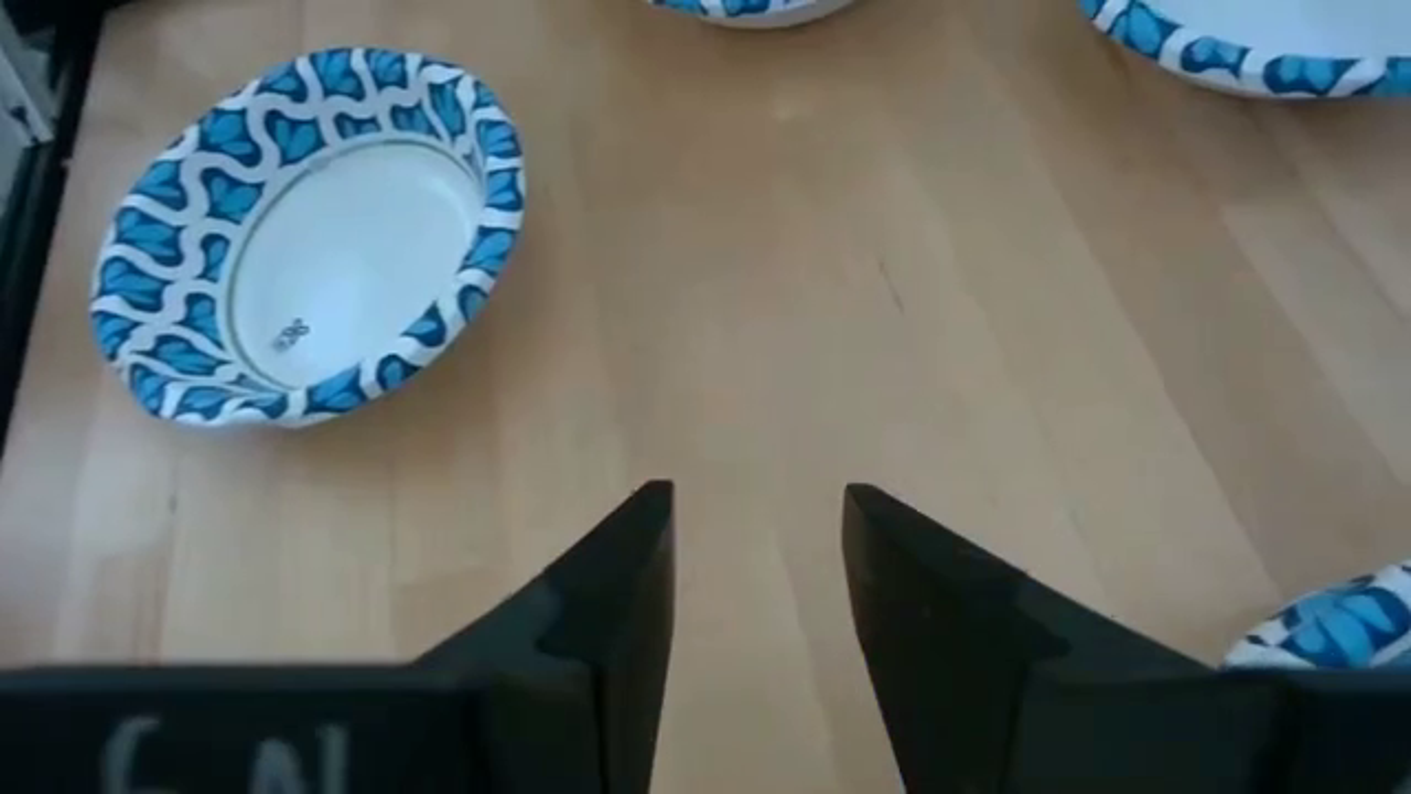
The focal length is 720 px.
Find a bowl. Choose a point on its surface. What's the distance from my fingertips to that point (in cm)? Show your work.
Where the fingertips would meet: at (769, 515), depth ≈ 10.9 cm
Bowl: at (316, 228), depth ≈ 34.0 cm
Forward = object depth - fingertip depth = 34.0 - 10.9 = 23.1 cm
Right of the fingertips ≈ -19.4 cm
Down from the fingertips ≈ -9.8 cm
Distance = √(forward² + right² + down²) = √(23.1² + (-19.4)² + (-9.8)²) = 31.7 cm
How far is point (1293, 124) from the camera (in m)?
0.269
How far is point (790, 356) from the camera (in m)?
0.270
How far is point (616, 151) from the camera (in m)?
0.328
